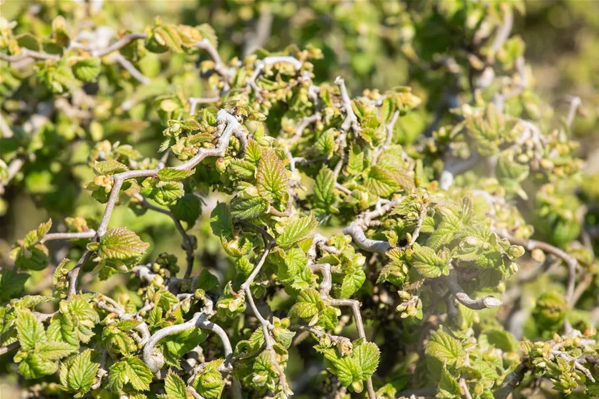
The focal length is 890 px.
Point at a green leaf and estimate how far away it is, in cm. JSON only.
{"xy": [121, 244], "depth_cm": 58.3}
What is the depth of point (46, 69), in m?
0.760
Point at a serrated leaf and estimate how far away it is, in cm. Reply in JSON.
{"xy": [271, 176], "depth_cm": 57.8}
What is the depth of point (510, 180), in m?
0.773
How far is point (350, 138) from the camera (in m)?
0.684
